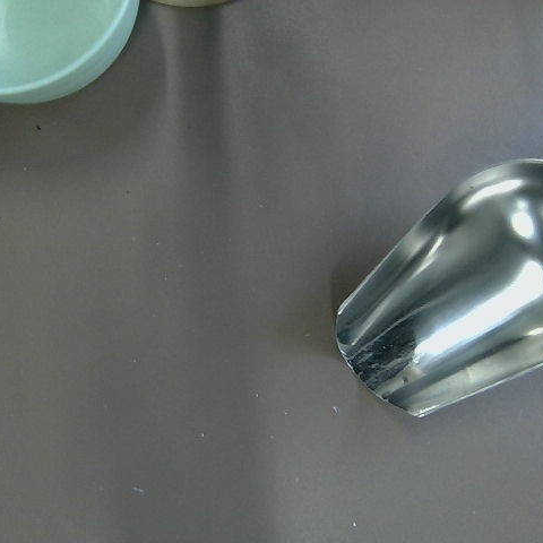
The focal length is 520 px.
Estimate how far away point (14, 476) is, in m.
0.29
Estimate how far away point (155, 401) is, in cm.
29.5
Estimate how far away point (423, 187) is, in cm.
29.6
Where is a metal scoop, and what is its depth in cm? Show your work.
Pixel: (489, 283)
Opposite edges: (455, 188), (533, 369)
Span in the image = sqrt((533 - 455)^2 + (369 - 188)^2) = 197 px
Real span ≈ 10.2 cm
Distance = focal length * real span / span in the image = 520 * 10.2 / 197 = 26.9 cm
